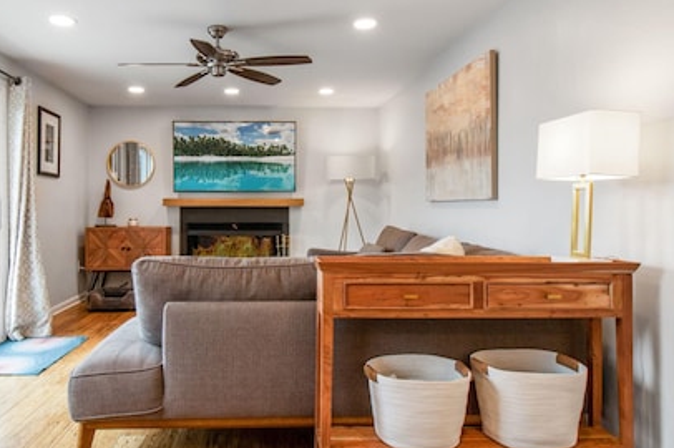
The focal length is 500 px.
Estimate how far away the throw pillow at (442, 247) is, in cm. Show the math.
Edges: (420, 249), (465, 253)
Real size ~ 20.1 cm
Size in the image = sqrt((465 - 420)**2 + (253 - 249)**2) = 45 px
Depth = focal length * real size / size in the image = 500 * 20.1 / 45 = 223.3 cm
